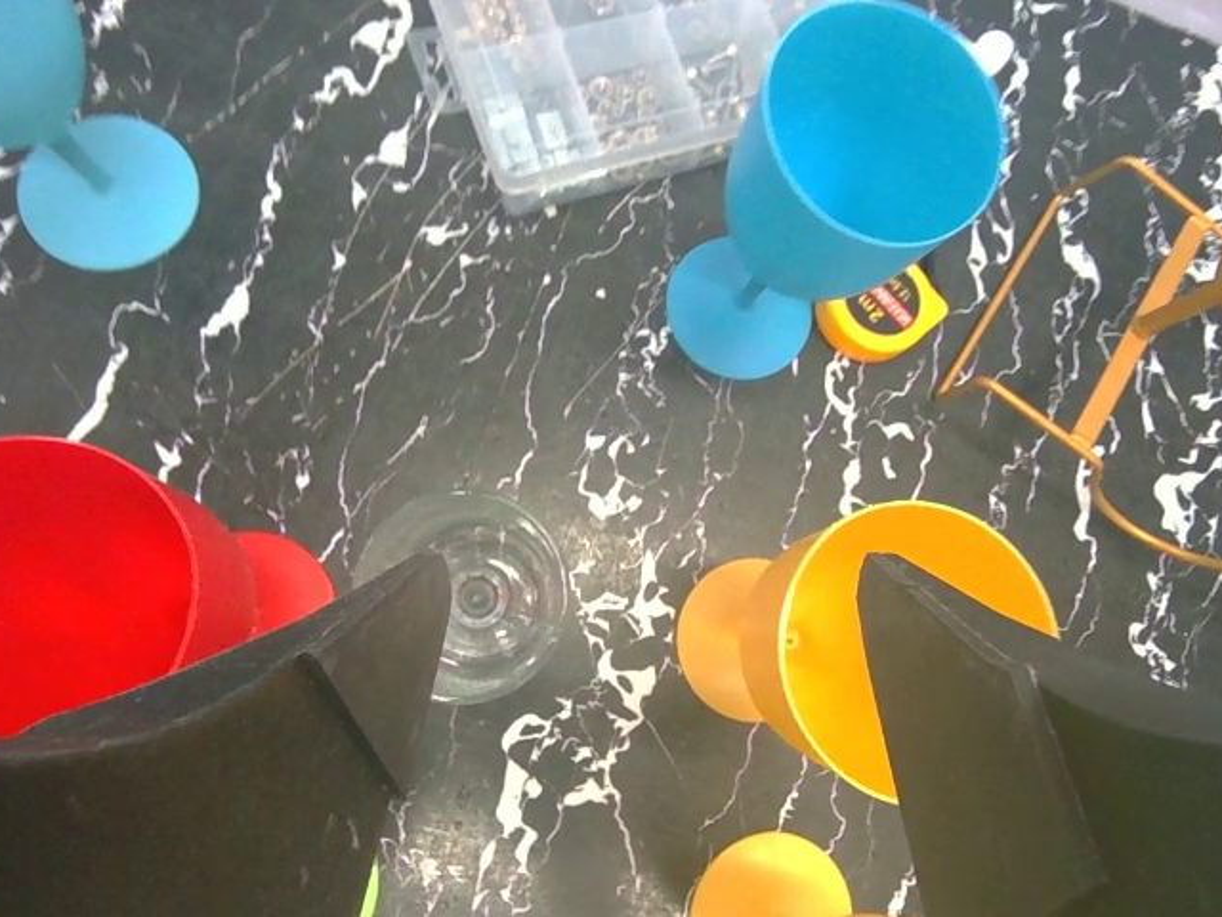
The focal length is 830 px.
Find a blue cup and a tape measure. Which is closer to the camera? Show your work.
Blue cup: pixel (865, 161), depth ~ 30.8 cm
Tape measure: pixel (877, 323), depth ~ 40.5 cm
Depths: 30.8 < 40.5
Closer to the camera: blue cup
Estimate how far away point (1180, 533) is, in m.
0.437
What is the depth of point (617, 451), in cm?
39.3
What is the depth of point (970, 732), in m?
0.100
